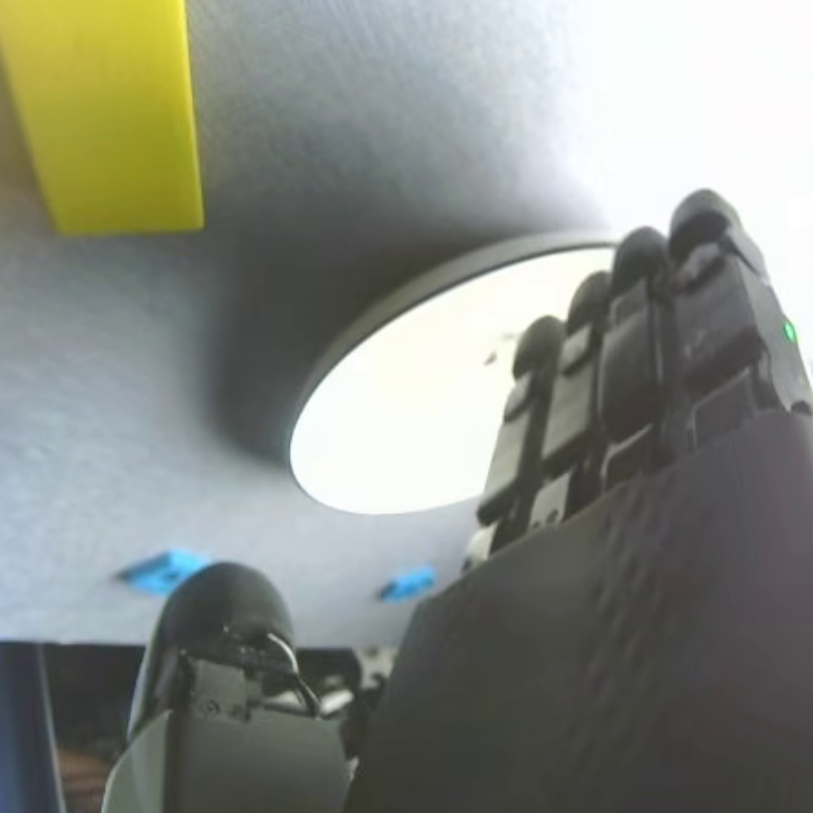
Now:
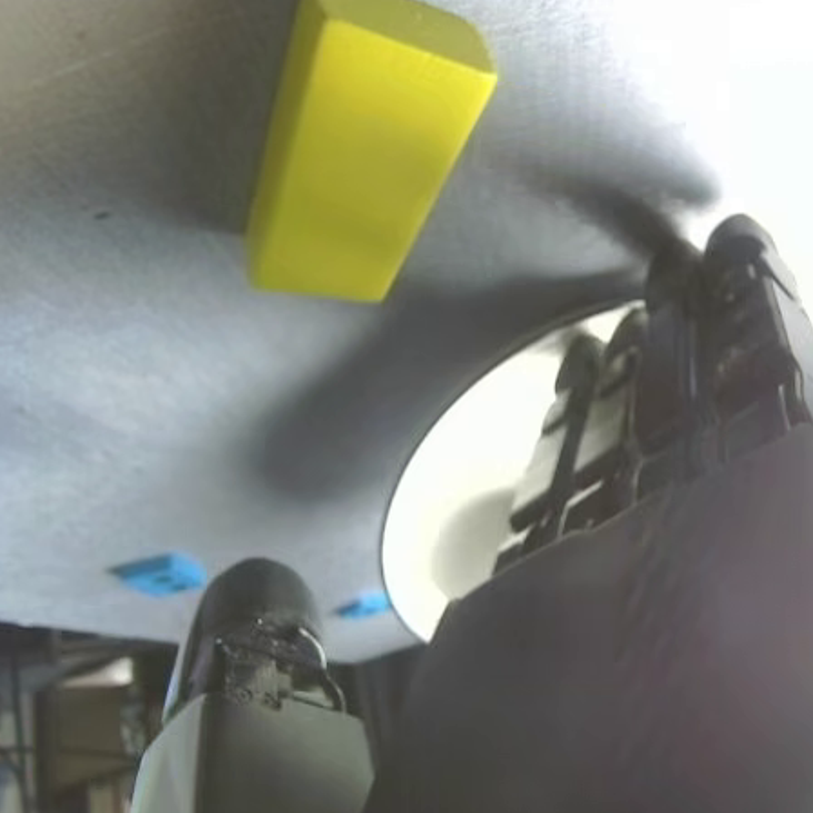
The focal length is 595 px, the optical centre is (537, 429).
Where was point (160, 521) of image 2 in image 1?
[139, 516]
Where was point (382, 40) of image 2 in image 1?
out of view
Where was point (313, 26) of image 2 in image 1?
out of view
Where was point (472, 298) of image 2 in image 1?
[330, 219]
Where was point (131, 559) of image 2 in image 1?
[133, 561]
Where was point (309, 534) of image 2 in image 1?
[299, 511]
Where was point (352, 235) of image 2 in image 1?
[126, 153]
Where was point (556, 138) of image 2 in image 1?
[327, 17]
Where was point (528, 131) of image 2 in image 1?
[292, 15]
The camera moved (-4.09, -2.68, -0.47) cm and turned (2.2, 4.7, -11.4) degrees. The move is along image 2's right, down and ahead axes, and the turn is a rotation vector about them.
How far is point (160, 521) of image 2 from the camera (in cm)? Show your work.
In image 1: (139, 516)
Lens distortion: small
With the camera's turn undone = (139, 516) rotated by (-2.2, -4.7, 11.4) degrees = (50, 454)
Parallax in x = 50 - 160 = -110 px
Pixels from centre = 50 - 537 = -487 px
Depth = (focal length * move right - pixels from centre * move ahead) / parallax = (595 * (-4.09) - (-487) * (-0.47)) / (-110) = (-2433.55 - 228.89) / (-110) = -2662.44 / (-110) = 24.2 cm
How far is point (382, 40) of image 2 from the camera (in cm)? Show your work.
In image 1: out of view, so can't triangulate
Estimated depth ~ 8.0 cm
